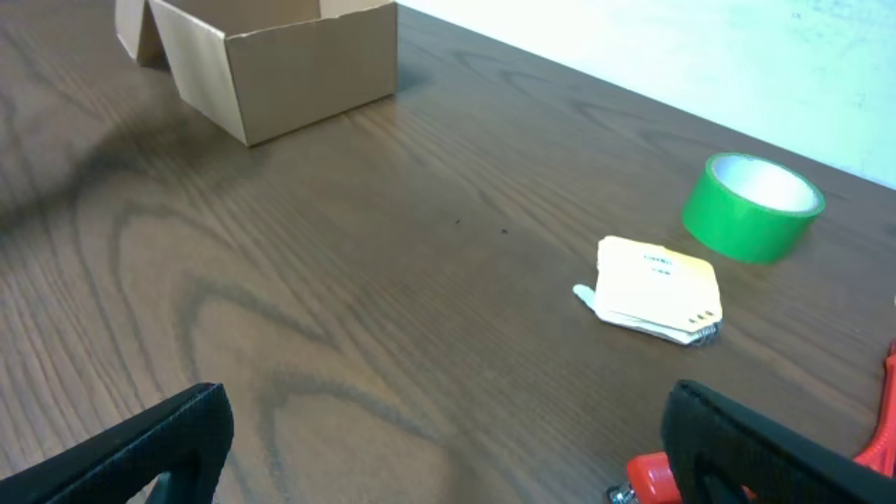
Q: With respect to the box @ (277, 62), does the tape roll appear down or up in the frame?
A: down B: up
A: A: down
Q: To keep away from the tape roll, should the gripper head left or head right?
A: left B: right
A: A: left
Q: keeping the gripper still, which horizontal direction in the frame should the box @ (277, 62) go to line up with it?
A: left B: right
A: B: right
